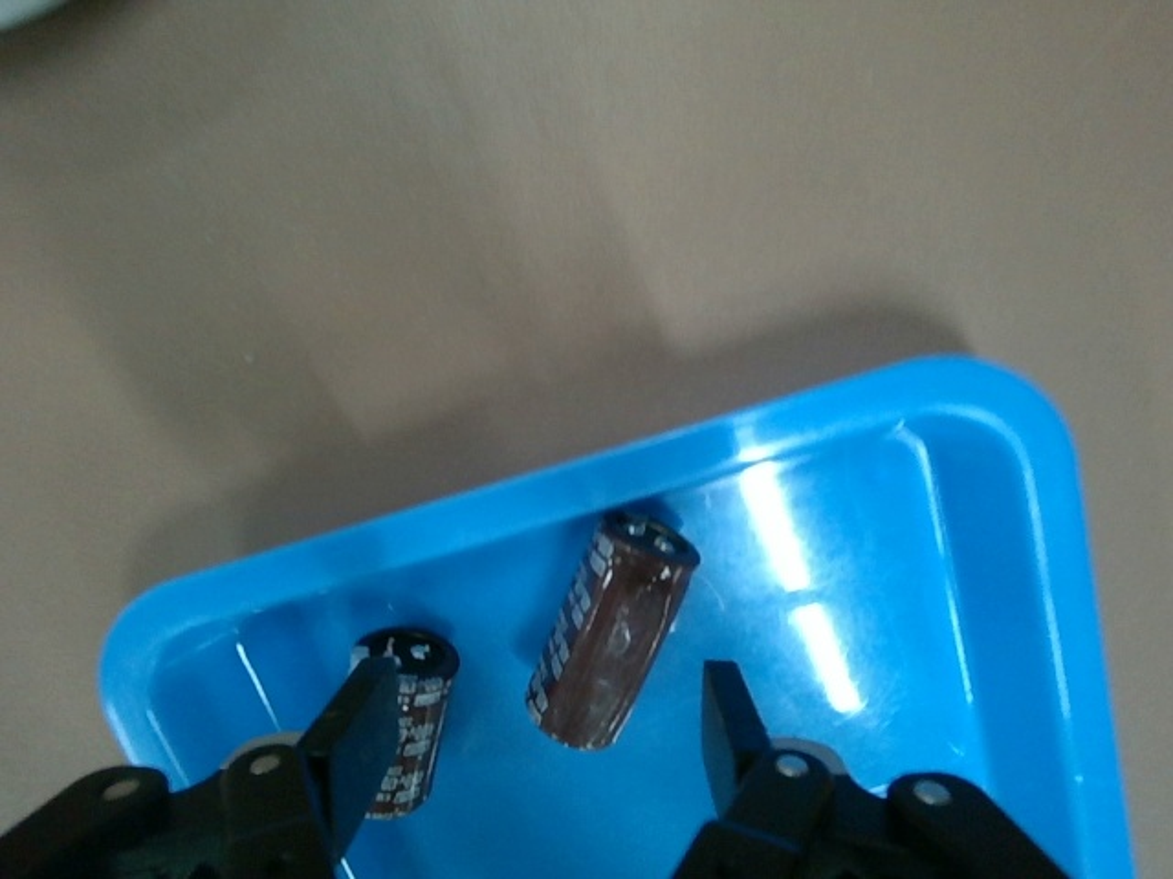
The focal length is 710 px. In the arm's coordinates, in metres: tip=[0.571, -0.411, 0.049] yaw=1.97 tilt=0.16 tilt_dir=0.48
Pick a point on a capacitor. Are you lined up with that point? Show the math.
Capacitor: pixel (616, 614)
Where the gripper would land: (553, 646)
Error right in the picture: about 0.018 m
Error up in the picture: about 0.013 m
Picture right, in the arm's axes = (cos(yaw), sin(yaw)) = (cos(1.97), sin(1.97)) = (-0.389, 0.921)
Picture up, in the arm's axes = (-sin(yaw), cos(yaw)) = (-0.921, -0.389)
Move = error right * picture right + error up * picture up = 0.018 * (-0.389, 0.921) + 0.013 * (-0.921, -0.389) = (-0.019, 0.012) m
Target = tip + move = (0.571, -0.411) + (-0.019, 0.012) = (0.552, -0.399) m
Length of the move = sqrt((-0.019)^2 + 0.012^2) = 0.022 m
Lined up (within 0.02 m)? 0.022 >= 0.02, so no
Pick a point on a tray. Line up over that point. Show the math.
Tray: pixel (882, 520)
Where the gripper would land: (553, 646)
Error right in the picture: about 0.097 m
Error up in the picture: about 0.027 m
Picture right, in the arm's axes = (cos(yaw), sin(yaw)) = (cos(1.97), sin(1.97)) = (-0.389, 0.921)
Picture up, in the arm's axes = (-sin(yaw), cos(yaw)) = (-0.921, -0.389)
Move = error right * picture right + error up * picture up = 0.097 * (-0.389, 0.921) + 0.027 * (-0.921, -0.389) = (-0.063, 0.079) m
Target = tip + move = (0.571, -0.411) + (-0.063, 0.079) = (0.508, -0.332) m
Length of the move = sqrt((-0.063)^2 + 0.079^2) = 0.101 m
Lined up to begin with (within 0.02 m)? 0.101 >= 0.02, so no
